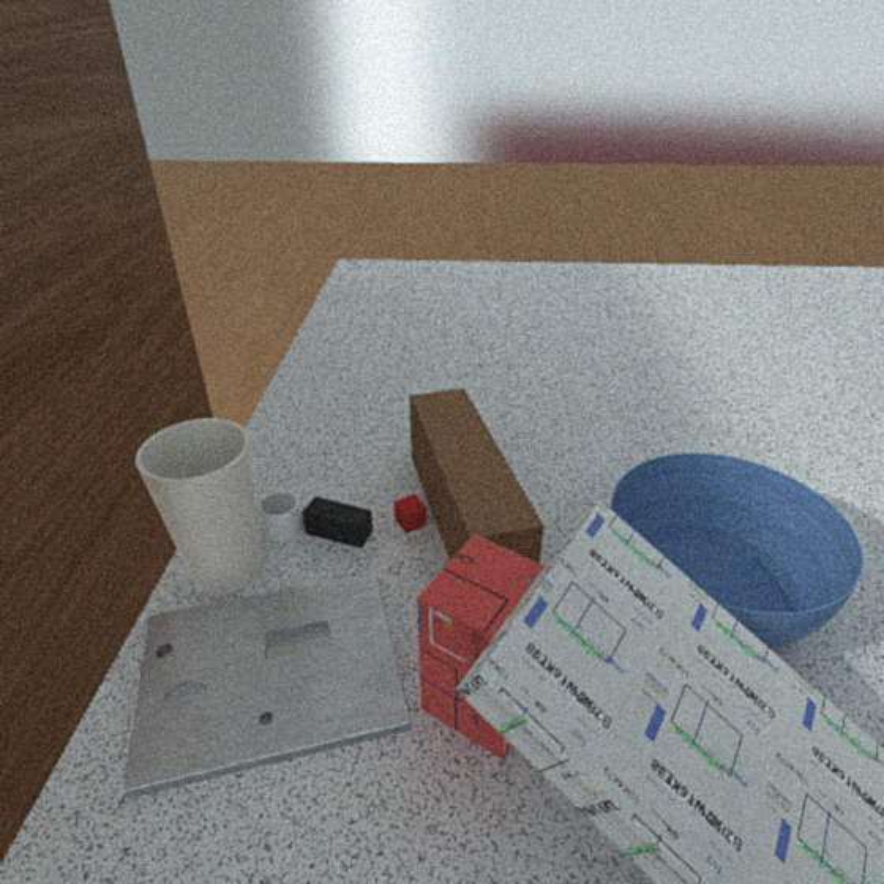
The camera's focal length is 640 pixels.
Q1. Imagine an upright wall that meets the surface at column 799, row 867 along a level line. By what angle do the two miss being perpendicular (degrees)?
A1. approx. 28 degrees

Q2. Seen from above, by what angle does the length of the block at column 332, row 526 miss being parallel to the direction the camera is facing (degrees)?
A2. approx. 70 degrees

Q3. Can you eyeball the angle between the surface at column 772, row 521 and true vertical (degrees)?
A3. approx. 23 degrees

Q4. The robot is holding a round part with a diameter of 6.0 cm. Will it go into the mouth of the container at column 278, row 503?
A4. nope

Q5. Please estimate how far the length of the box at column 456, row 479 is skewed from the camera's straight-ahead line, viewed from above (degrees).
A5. approx. 15 degrees

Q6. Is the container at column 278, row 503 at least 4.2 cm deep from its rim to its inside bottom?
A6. nope

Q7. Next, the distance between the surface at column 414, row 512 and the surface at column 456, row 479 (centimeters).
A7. approx. 6.4 cm

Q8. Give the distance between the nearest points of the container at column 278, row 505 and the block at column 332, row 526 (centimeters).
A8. approx. 0.4 cm

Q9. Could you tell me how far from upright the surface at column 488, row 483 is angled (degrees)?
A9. approx. 90 degrees

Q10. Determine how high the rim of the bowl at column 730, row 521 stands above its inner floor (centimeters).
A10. approx. 6.3 cm

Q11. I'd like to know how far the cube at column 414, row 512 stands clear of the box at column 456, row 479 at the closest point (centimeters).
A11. approx. 0.7 cm

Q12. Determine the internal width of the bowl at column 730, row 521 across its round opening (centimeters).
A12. approx. 15.1 cm

